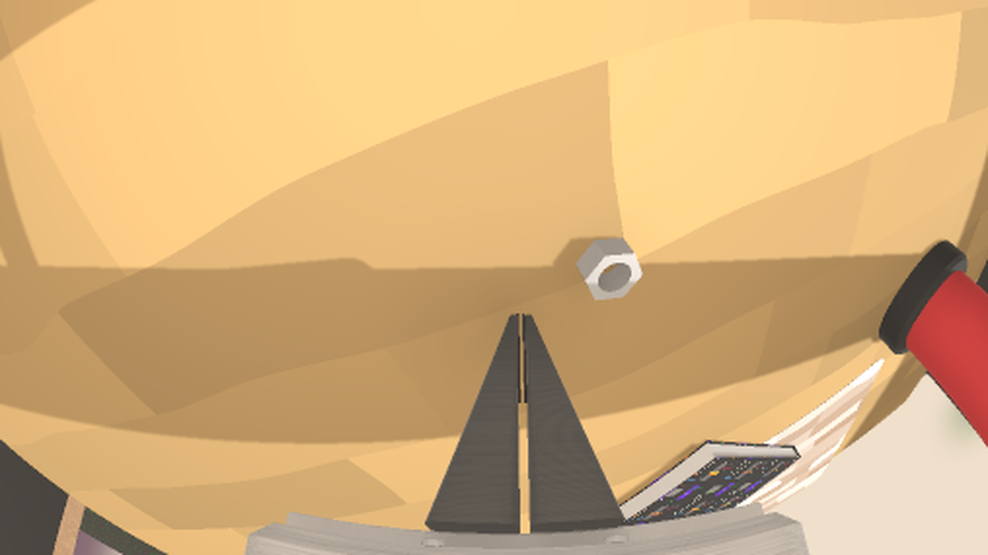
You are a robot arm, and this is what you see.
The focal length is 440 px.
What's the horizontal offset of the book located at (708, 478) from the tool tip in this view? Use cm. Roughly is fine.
Right: 12 cm.
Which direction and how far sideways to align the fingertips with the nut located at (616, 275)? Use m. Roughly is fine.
Right: 0.03 m.
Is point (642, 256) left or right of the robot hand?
Right.
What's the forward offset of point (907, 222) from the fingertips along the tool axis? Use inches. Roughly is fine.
2 in.
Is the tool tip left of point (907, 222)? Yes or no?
Yes.
